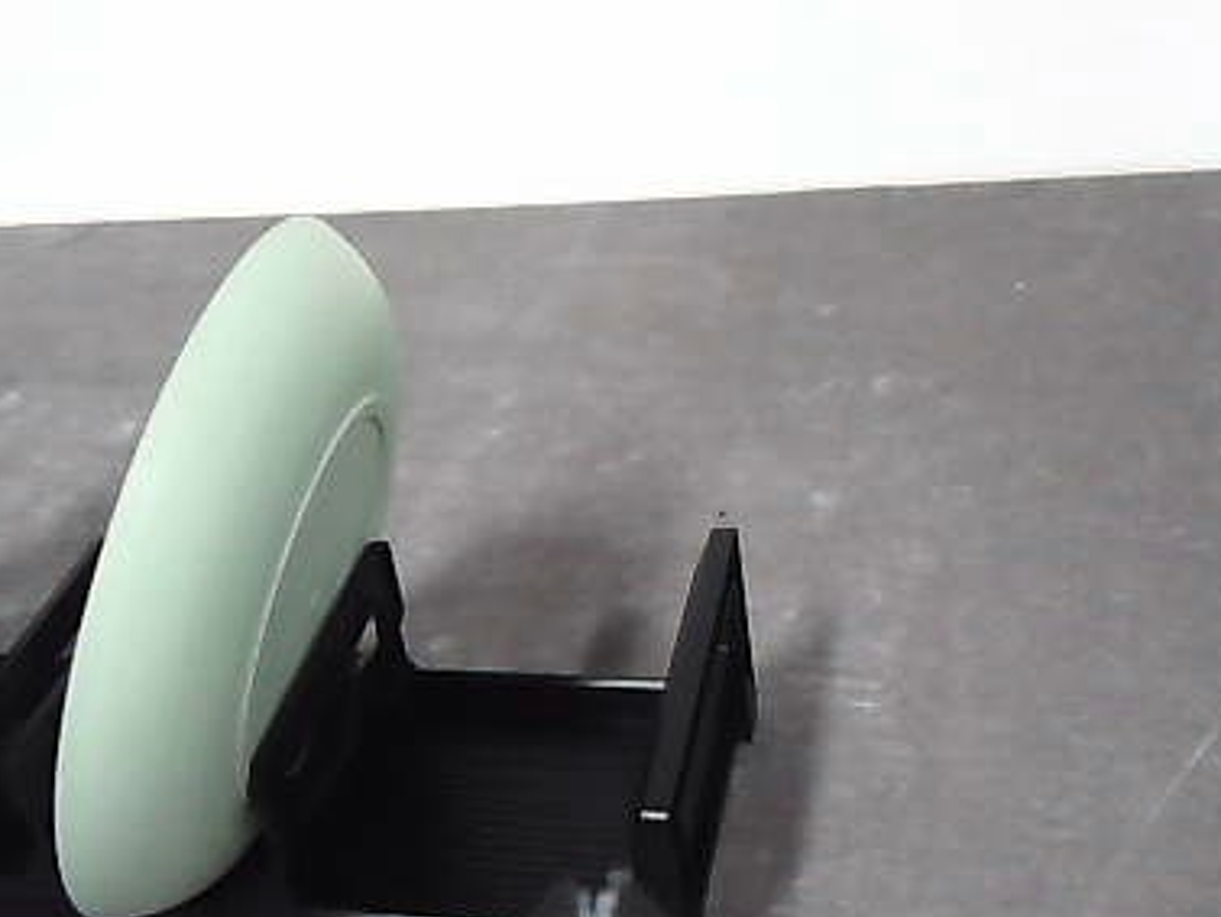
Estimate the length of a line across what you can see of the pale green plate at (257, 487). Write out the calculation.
Physical size ≈ 17.8 cm
Edge pixels: (87, 911), (354, 250)
Size in the image = √((354 - 87)² + (911 - 250)²) = 713 px
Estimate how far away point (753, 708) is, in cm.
47.1
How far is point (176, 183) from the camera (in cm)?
84.6
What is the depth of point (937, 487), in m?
0.557
